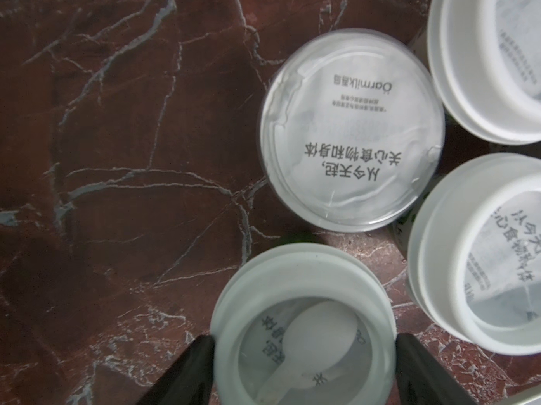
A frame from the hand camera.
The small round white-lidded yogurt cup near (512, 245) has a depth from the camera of 10.1 cm.
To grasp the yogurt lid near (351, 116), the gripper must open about 7.0 cm.
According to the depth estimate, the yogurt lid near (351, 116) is 10.2 cm from the camera.
